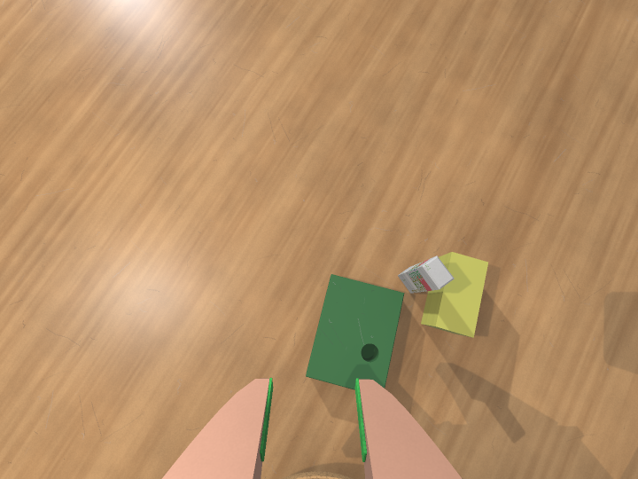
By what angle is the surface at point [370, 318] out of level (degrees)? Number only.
0
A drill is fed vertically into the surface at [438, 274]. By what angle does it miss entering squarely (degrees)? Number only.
1
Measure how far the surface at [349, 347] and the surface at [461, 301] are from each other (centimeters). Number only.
7
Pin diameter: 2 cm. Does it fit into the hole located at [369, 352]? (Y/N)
N
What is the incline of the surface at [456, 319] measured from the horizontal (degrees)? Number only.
0
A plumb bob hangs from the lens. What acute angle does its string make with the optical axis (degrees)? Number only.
11
